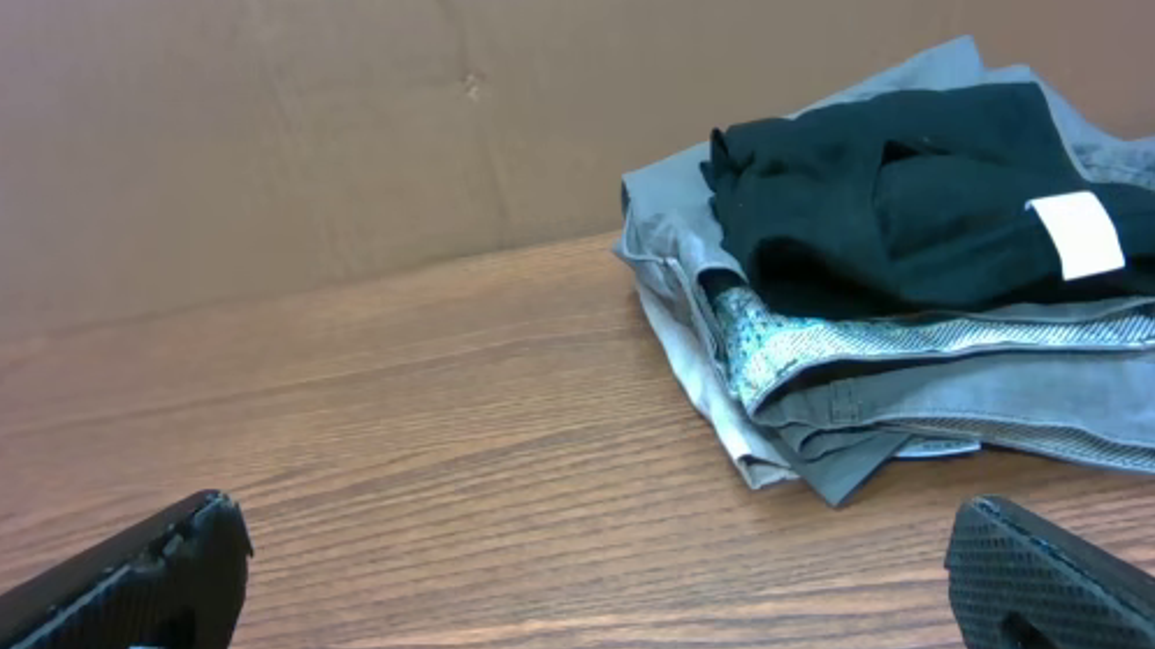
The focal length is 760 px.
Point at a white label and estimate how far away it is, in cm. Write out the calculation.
Pixel: (1074, 216)
Edge pixels: (1060, 194), (1098, 271)
Size in the image = sqrt((1098 - 1060)^2 + (271 - 194)^2) = 86 px
Real size ≈ 3.4 cm
Distance = focal length * real size / size in the image = 760 * 3.4 / 86 = 30.0 cm
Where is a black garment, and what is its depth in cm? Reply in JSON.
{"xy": [873, 191], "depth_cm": 33.2}
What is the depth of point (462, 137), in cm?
61.0
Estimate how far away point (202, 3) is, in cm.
55.7
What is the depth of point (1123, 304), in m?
0.304
